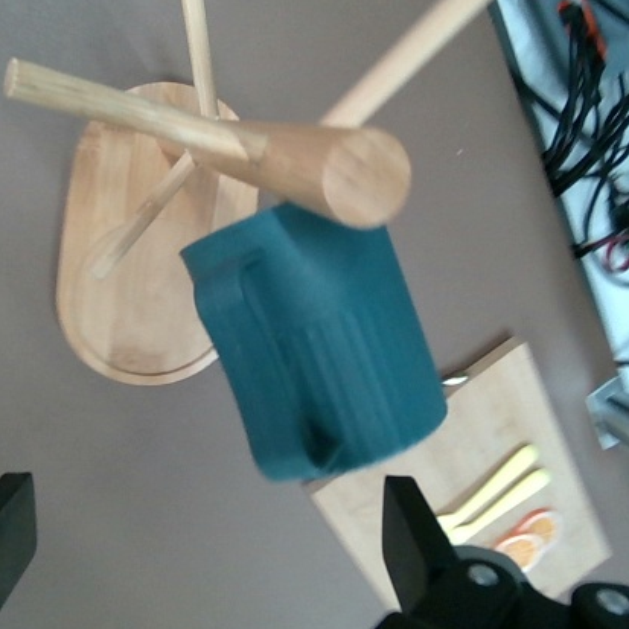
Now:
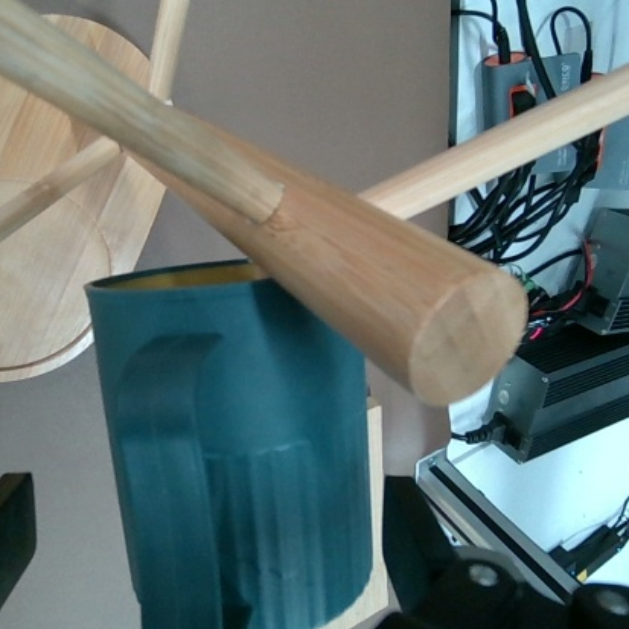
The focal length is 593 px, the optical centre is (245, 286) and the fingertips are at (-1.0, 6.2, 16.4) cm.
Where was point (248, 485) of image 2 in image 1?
[310, 349]
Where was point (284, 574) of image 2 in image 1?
[356, 411]
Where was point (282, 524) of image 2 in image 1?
[343, 373]
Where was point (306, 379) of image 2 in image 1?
[333, 266]
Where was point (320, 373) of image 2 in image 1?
[343, 261]
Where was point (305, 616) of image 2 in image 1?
[383, 440]
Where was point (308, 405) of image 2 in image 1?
[340, 285]
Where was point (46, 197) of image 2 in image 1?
[151, 211]
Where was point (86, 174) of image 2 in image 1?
[175, 186]
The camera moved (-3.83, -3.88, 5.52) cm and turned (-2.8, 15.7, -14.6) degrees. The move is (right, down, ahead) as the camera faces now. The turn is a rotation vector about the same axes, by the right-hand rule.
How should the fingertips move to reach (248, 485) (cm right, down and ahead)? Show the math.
Same point in image 1: (310, 349)
Lens distortion: small
Without the rotation = (310, 349) rotated by (2.8, -15.7, 14.6) degrees = (134, 314)
Shift in y = 314 - 485 = -171 px
Pixels from centre = 314 - 286 = 28 px
Depth = (focal length * move down - pixels from centre * move ahead) / shift = (593 * (-3.88) - 28 * 5.52) / (-171) = (-2300.84 - 154.56) / (-171) = -2455.4 / (-171) = 14.4 cm
Right of the camera = (x - centre x) * depth / focal length = (248 - 245) * 14.4 / 593 = 0.1 cm
Down from the camera = (y - centre y) * depth / focal length = (485 - 286) * 14.4 / 593 = 4.8 cm
From the fingertips = (right, down, depth) - fingertips = (0.1, 4.8, 14.4) - (-1.0, 6.2, 16.4) = (1.1, -1.4, -2.0) cm
Between the fingers? maybe
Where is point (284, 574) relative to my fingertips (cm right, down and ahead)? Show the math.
Same point in image 1: (356, 411)
Lens distortion: small
Without the rotation = (356, 411) rotated by (2.8, -15.7, 14.6) degrees = (163, 383)
Shift in y = 383 - 574 = -191 px
Pixels from centre = 383 - 286 = 97 px
Depth = (focal length * move down - pixels from centre * move ahead) / shift = (593 * (-3.88) - 97 * 5.52) / (-191) = (-2300.84 - 535.44) / (-191) = -2836.28 / (-191) = 14.8 cm
Right of the camera = (x - centre x) * depth / focal length = (284 - 245) * 14.8 / 593 = 1.0 cm
Down from the camera = (y - centre y) * depth / focal length = (574 - 286) * 14.8 / 593 = 7.2 cm
From the fingertips = (right, down, depth) - fingertips = (1.0, 7.2, 14.8) - (-1.0, 6.2, 16.4) = (2.0, 1.0, -1.6) cm
Between the fingers? yes
